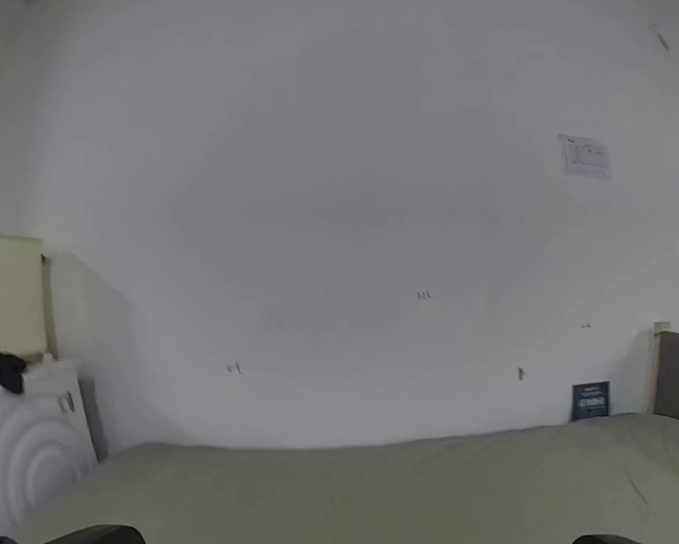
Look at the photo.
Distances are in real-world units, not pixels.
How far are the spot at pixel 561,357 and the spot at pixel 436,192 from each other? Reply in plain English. ~71.4 centimeters
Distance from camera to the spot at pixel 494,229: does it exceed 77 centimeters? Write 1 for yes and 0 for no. 1
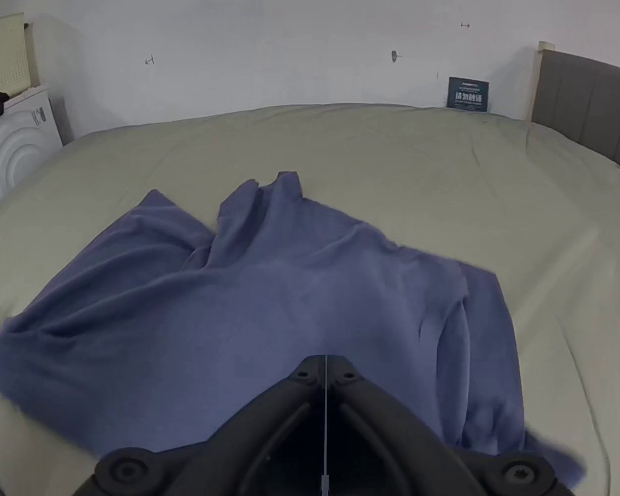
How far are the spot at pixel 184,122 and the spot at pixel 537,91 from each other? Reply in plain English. ~132.2 centimeters
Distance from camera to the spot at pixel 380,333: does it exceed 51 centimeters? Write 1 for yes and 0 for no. 0
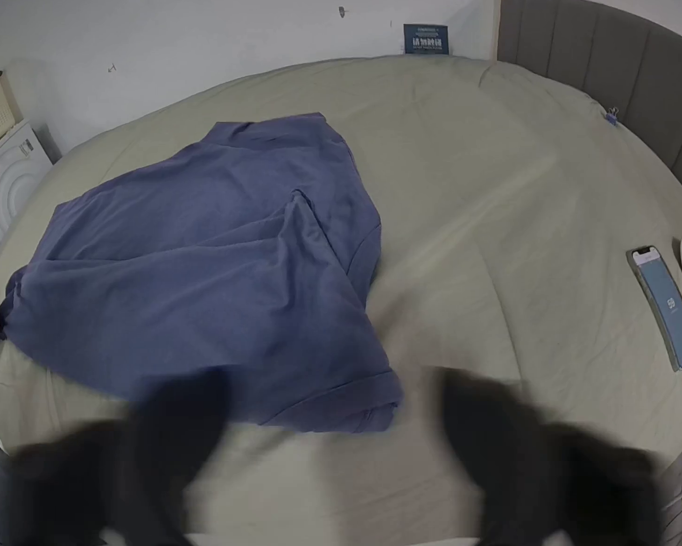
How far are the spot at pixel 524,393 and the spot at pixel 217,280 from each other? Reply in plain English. ~25.8 centimeters
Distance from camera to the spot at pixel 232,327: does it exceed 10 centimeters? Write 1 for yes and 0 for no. 1
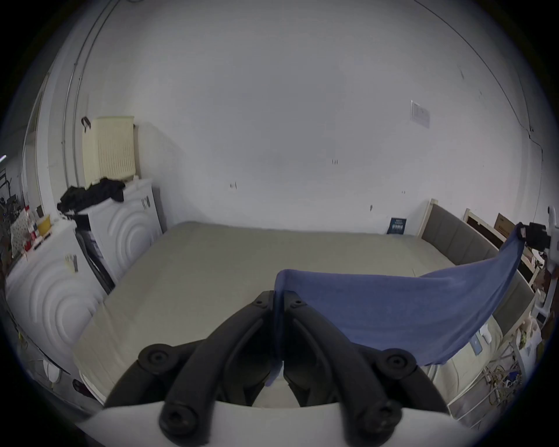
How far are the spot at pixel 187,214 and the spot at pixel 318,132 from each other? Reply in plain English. ~108.7 centimeters
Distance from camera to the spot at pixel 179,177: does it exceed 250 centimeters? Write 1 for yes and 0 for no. 0
